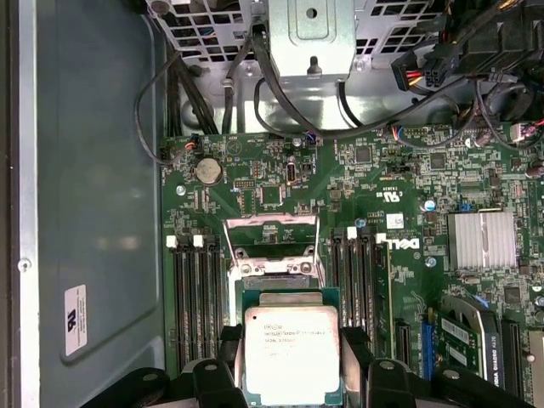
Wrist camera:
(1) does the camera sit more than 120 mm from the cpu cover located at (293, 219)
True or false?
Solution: True.
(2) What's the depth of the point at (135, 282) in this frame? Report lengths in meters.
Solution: Maybe 0.226 m.
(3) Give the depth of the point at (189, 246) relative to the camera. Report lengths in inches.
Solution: 10.1 in or so.
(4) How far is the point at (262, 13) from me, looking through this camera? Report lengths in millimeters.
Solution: Estimated at 213 mm.
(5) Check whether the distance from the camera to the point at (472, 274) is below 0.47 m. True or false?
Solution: True.
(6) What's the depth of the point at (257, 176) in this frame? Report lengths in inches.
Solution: Approximately 10.6 in.
